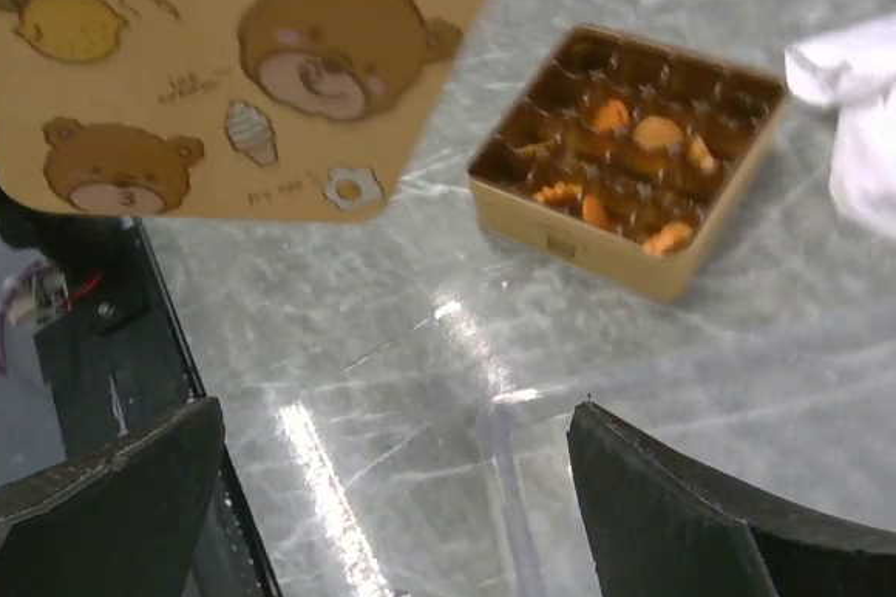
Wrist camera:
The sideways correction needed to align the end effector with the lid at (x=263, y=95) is 2.2 inches to the left.
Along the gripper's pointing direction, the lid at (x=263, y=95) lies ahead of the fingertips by 5.9 inches.
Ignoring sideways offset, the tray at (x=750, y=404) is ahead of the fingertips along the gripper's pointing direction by 5.6 inches.
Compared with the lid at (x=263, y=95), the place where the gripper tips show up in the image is lower.
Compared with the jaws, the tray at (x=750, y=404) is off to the right.
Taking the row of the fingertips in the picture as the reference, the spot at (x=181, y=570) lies below it.
